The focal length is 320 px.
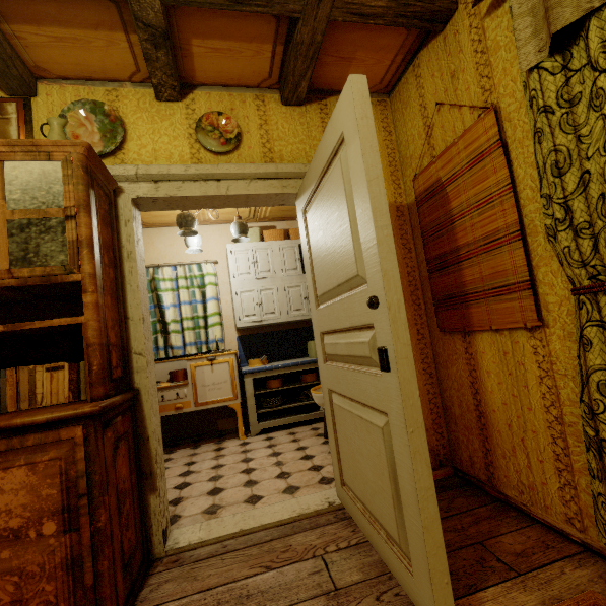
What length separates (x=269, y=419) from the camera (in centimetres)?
412

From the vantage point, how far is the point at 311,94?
8.03ft

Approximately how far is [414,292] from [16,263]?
233 centimetres

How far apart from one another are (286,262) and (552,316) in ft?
10.9

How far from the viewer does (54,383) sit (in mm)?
1601

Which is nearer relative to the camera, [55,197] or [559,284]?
[559,284]

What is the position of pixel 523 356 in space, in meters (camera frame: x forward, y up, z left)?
(1.66, -0.28, -1.13)

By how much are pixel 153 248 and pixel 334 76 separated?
3.32 m

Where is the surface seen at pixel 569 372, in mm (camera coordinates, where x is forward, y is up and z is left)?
(1435, -307, -1185)

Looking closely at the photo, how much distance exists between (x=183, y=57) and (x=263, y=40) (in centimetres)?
51

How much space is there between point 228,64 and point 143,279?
1.50m

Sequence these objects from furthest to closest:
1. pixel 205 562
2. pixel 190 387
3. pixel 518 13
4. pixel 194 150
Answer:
pixel 190 387, pixel 194 150, pixel 205 562, pixel 518 13

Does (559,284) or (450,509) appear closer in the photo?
(559,284)

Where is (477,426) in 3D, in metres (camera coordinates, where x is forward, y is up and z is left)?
(2.02, -0.78, -1.10)

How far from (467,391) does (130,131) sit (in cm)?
275

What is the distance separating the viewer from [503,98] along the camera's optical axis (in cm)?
162

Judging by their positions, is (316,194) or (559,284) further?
(316,194)

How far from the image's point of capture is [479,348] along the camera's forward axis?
1.94 meters

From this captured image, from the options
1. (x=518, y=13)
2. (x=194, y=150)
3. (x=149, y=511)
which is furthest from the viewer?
(x=194, y=150)

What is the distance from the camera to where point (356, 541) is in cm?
172

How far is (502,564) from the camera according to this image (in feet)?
4.67

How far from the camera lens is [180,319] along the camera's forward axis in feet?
14.7

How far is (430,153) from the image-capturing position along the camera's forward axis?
2185mm
